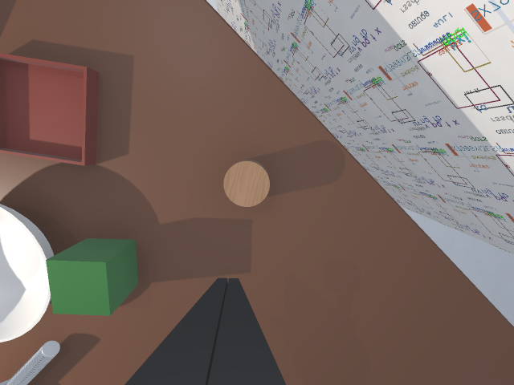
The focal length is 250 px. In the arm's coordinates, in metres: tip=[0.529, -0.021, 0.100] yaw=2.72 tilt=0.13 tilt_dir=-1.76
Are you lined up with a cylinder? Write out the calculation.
Cylinder: pixel (246, 183)
Spot straight below the gripper: (246, 205)
Error right in the image ≈ 0.001 m
Error up in the image ≈ 0.030 m
Image right, in the arm's axes = (cos(yaw), sin(yaw)) = (cos(2.72), sin(2.72)) = (-0.912, 0.409)
Image up, in the arm's axes = (-sin(yaw), cos(yaw)) = (-0.409, -0.912)
Move = error right × image right + error up × image up = 0.001 × (-0.912, 0.409) + 0.030 × (-0.409, -0.912) = (-0.013, -0.027) m
Goal = tip + move = (0.529, -0.021) + (-0.013, -0.027) = (0.516, -0.048) m
Length of the move = √((-0.013)² + (-0.027)²) = 0.030 m
Lined up (within 0.02 m)? 0.030 ≥ 0.02, so no
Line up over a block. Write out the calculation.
Block: pixel (92, 276)
Spot straight below the gripper: (246, 205)
Error right in the image ≈ -0.142 m
Error up in the image ≈ -0.060 m
Image right, in the arm's axes = (cos(yaw), sin(yaw)) = (cos(2.72), sin(2.72)) = (-0.912, 0.409)
Image up, in the arm's axes = (-sin(yaw), cos(yaw)) = (-0.409, -0.912)
Move = error right × image right + error up × image up = -0.142 × (-0.912, 0.409) + (-0.060) × (-0.409, -0.912) = (0.154, -0.003) m
Goal = tip + move = (0.529, -0.021) + (0.154, -0.003) = (0.683, -0.024) m
Length of the move = √(0.154² + (-0.003)²) = 0.154 m
Already lined up (within 0.02 m)? 0.154 ≥ 0.02, so no
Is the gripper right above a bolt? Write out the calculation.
Bolt: pixel (34, 364)
Spot straight below the gripper: (246, 205)
Error right in the image ≈ -0.245 m
Error up in the image ≈ -0.195 m
Image right, in the arm's axes = (cos(yaw), sin(yaw)) = (cos(2.72), sin(2.72)) = (-0.912, 0.409)
Image up, in the arm's axes = (-sin(yaw), cos(yaw)) = (-0.409, -0.912)
Move = error right × image right + error up × image up = -0.245 × (-0.912, 0.409) + (-0.195) × (-0.409, -0.912) = (0.303, 0.078) m
Goal = tip + move = (0.529, -0.021) + (0.303, 0.078) = (0.832, 0.057) m
Length of the move = √(0.303² + 0.078²) = 0.313 m
Lined up (within 0.02 m)? 0.313 ≥ 0.02, so no
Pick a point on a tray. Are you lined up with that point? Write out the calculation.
Tray: pixel (48, 110)
Spot straight below the gripper: (246, 205)
Error right in the image ≈ -0.211 m
Error up in the image ≈ 0.097 m
Image right, in the arm's axes = (cos(yaw), sin(yaw)) = (cos(2.72), sin(2.72)) = (-0.912, 0.409)
Image up, in the arm's axes = (-sin(yaw), cos(yaw)) = (-0.409, -0.912)
Move = error right × image right + error up × image up = -0.211 × (-0.912, 0.409) + 0.097 × (-0.409, -0.912) = (0.153, -0.175) m
Goal = tip + move = (0.529, -0.021) + (0.153, -0.175) = (0.682, -0.196) m
Length of the move = √(0.153² + (-0.175)²) = 0.232 m
Lined up (within 0.02 m)? 0.232 ≥ 0.02, so no
